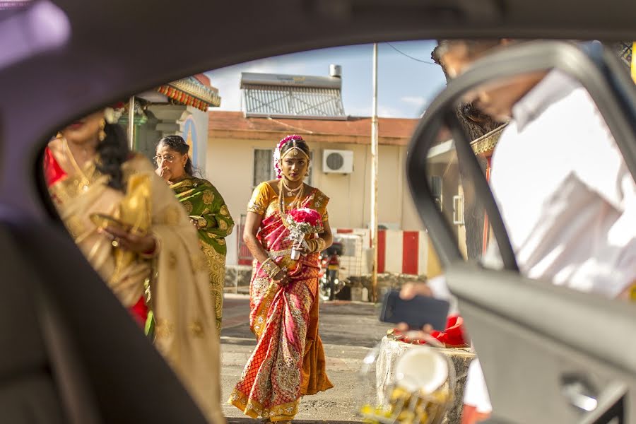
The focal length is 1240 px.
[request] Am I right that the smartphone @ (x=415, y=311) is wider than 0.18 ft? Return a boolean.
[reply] True
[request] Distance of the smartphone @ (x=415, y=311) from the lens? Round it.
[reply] Roughly 9 ft
